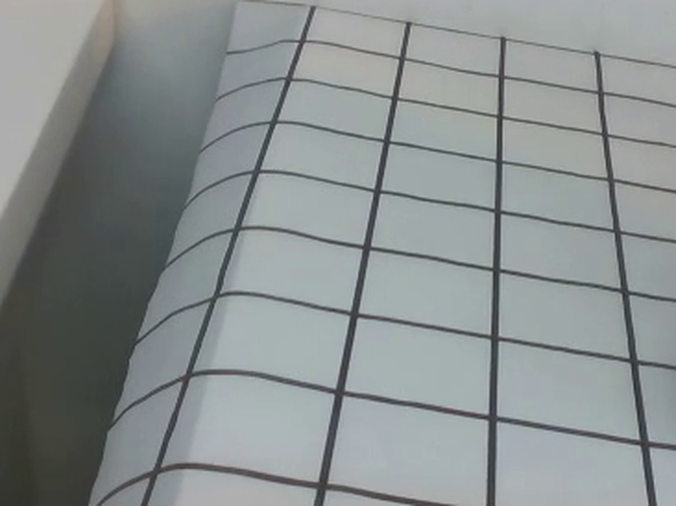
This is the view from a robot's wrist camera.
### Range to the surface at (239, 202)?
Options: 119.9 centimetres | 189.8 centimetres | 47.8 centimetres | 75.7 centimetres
47.8 centimetres

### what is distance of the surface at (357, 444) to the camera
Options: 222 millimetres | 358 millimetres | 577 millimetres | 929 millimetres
358 millimetres

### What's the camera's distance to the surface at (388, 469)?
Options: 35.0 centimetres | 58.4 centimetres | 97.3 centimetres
35.0 centimetres

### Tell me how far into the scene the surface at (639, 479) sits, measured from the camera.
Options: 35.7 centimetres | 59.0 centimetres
35.7 centimetres

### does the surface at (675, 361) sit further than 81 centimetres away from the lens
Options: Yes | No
No

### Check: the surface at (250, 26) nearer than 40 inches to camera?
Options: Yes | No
Yes

